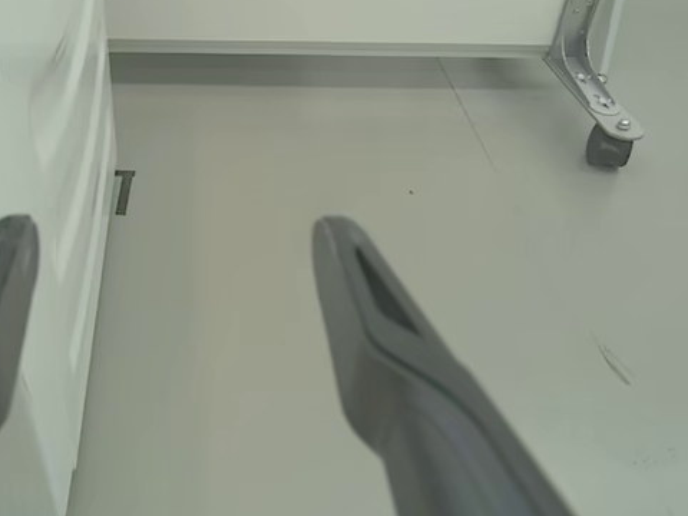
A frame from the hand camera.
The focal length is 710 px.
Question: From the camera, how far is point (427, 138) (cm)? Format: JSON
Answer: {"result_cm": 95.9}

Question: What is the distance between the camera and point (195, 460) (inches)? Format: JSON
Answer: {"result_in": 22.1}

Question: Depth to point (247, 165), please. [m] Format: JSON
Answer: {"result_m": 0.867}

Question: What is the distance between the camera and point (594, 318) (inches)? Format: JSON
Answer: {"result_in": 29.7}

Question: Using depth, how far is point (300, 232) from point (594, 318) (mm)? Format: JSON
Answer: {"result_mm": 292}

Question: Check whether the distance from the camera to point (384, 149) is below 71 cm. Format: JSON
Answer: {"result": false}

